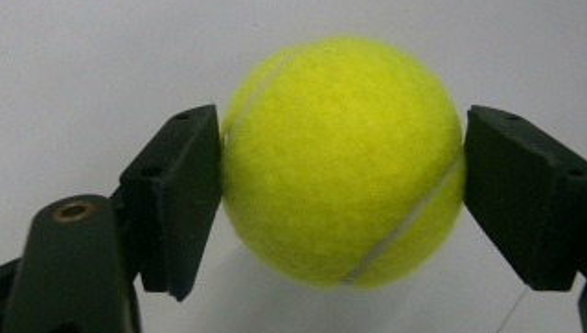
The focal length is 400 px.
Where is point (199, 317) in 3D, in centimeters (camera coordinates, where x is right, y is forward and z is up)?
(-3.8, 16.5, -6.2)

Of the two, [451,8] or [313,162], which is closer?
[313,162]

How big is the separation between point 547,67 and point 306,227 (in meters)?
0.213

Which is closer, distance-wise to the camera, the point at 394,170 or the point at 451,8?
the point at 394,170

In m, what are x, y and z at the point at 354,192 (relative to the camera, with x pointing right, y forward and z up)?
(0.012, 0.079, -0.005)

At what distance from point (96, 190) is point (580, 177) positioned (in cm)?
17.9

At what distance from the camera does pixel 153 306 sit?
165 mm

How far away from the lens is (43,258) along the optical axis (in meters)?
0.063

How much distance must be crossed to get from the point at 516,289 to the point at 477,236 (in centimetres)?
2.9

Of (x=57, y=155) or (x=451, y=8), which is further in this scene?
(x=451, y=8)

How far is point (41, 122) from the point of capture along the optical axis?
19.2cm

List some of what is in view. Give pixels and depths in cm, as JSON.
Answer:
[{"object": "ball", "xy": [345, 159], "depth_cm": 7.9}]

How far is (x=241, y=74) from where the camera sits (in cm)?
20.6

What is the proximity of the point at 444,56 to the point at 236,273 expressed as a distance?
160mm

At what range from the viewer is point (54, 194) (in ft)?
0.591

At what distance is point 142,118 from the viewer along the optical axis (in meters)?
0.195

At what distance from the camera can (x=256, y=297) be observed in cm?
16.9

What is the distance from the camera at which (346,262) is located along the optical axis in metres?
0.083
